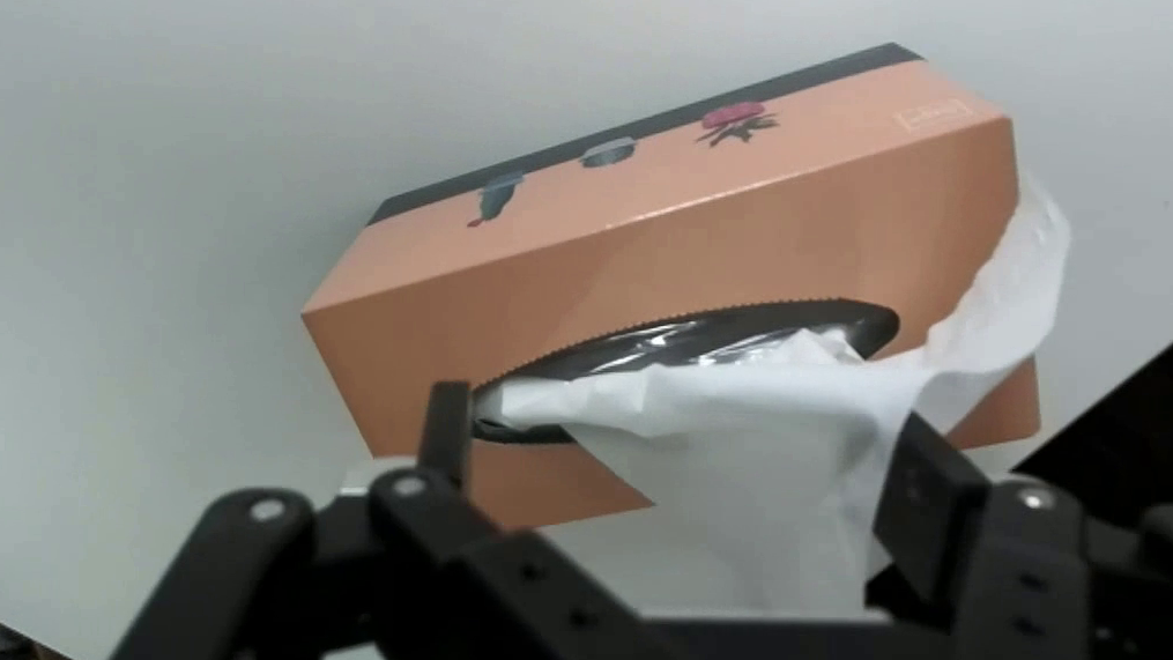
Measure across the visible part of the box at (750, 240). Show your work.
True span ≈ 23.2 cm
Opposite edges: (329, 369), (1014, 160)
Span in the image = sqrt((1014 - 329)^2 + (369 - 160)^2) = 716 px
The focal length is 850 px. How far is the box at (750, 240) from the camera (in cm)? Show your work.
Depth = focal length * true span / span in the image = 850 * 23.2 / 716 = 27.5 cm
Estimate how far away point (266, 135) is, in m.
0.40
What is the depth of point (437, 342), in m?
0.30
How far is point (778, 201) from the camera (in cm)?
26.3
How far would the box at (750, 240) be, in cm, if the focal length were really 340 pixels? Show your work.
Depth = focal length * true span / span in the image = 340 * 23.2 / 716 = 11.0 cm
